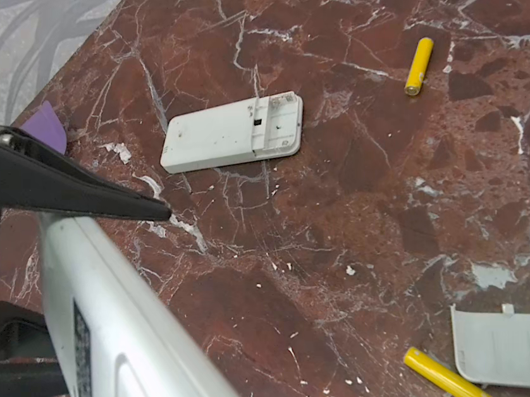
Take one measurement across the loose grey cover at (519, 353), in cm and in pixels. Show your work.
Actual size ≈ 3.7 cm
Opposite edges: (518, 387), (522, 312)
Size in the image = √((522 - 518)² + (387 - 312)²) = 75 px
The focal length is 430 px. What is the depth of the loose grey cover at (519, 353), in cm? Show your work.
Distance = focal length · actual size / size in the image = 430 · 3.7 / 75 = 21.2 cm
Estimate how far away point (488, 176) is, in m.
0.269
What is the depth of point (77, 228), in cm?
13.3
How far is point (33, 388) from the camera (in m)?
0.147
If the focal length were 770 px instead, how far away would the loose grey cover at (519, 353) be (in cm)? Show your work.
Distance = focal length · actual size / size in the image = 770 · 3.7 / 75 = 38.0 cm
